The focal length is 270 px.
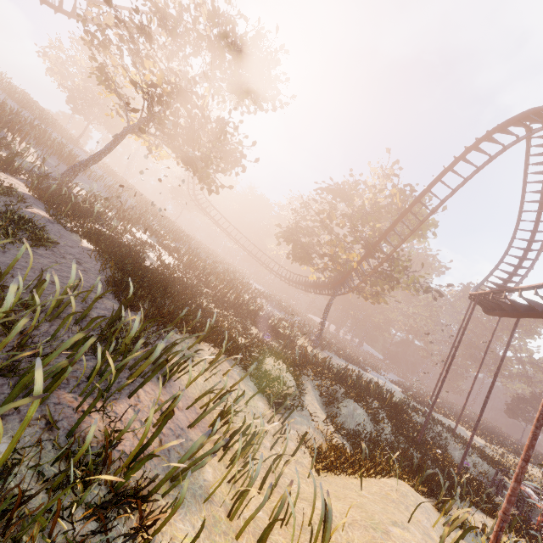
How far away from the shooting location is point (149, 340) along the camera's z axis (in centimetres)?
675

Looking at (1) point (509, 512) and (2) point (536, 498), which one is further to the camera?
(2) point (536, 498)

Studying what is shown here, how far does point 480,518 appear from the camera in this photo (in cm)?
1026

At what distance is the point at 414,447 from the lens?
47.4ft

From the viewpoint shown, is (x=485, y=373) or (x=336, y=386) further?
(x=485, y=373)

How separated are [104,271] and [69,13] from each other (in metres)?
25.6

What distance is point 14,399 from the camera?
9.33 feet

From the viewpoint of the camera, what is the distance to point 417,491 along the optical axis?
9062 mm

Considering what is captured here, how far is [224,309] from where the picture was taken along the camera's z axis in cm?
1750

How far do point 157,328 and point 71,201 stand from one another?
9.03 metres

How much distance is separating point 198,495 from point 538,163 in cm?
3120

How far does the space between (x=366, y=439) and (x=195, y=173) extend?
1801 centimetres

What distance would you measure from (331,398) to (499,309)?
10.6m

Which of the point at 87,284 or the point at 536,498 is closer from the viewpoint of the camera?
the point at 87,284

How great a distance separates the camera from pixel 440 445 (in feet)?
61.2

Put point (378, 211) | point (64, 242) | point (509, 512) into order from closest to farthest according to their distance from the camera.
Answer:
point (509, 512) → point (64, 242) → point (378, 211)

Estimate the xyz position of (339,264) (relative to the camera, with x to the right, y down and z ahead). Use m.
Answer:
(6.12, -0.65, 24.31)

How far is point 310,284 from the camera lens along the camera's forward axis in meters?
36.1

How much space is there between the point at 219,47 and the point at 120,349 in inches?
688

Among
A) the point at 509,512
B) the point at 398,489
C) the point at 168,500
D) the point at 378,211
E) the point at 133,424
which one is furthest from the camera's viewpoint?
the point at 378,211

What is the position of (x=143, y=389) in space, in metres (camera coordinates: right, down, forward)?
(-2.33, 2.16, 4.95)

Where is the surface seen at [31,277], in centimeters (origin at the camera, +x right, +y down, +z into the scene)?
(-517, 14, 586)

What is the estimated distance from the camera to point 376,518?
5.84 m
